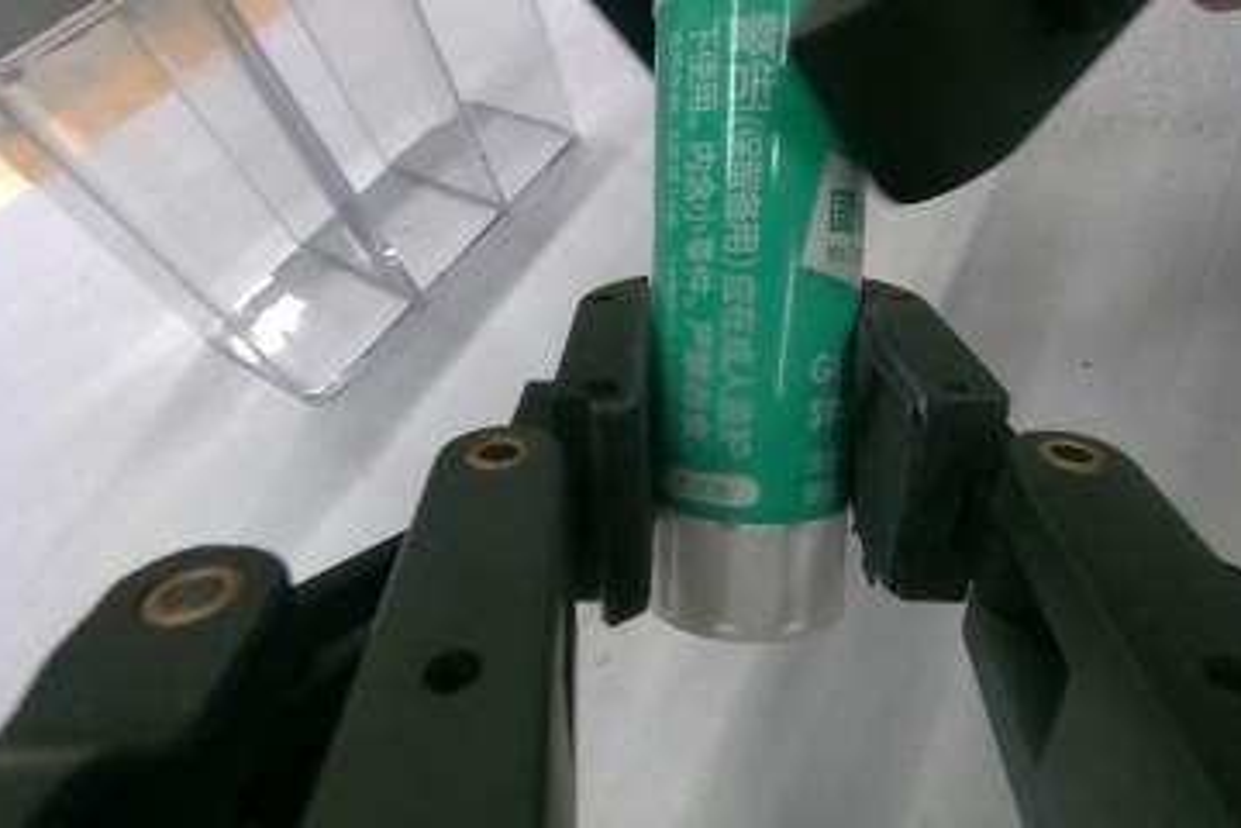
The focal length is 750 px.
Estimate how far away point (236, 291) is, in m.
0.17
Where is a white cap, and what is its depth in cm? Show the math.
Location: (746, 577)
Endpoints: (749, 526), (749, 639)
Span in pixels = 639 - 526 = 113 px
Real span ≈ 1.5 cm
Distance from the camera = focal length · real span / span in pixels = 750 · 1.5 / 113 = 10.0 cm
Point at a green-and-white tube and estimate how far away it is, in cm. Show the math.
Location: (760, 184)
Endpoints: (656, 318), (852, 322)
Span in pixels = √((852 - 656)² + (322 - 318)²) = 196 px
Real span ≈ 2.6 cm
Distance from the camera = focal length · real span / span in pixels = 750 · 2.6 / 196 = 9.9 cm
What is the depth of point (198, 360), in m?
0.22
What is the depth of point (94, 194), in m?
0.14
